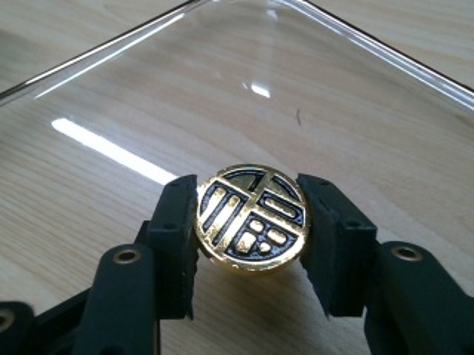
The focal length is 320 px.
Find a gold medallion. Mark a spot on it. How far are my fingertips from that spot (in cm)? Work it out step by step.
Where the fingertips would meet: at (244, 196), depth: about 11.2 cm
Gold medallion: at (252, 218), depth: about 8.5 cm
Ahead = object depth - fingertip depth = 8.5 - 11.2 = -2.7 cm
Right of the fingertips: about 0.0 cm
Down from the fingertips: about 0.4 cm
Distance = sqrt(ahead^2 + right^2 + down^2) = sqrt((-2.7)^2 + 0.0^2 + 0.4^2) = 2.7 cm
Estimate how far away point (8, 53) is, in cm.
19.3
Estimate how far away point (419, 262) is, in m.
0.063
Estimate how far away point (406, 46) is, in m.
0.182
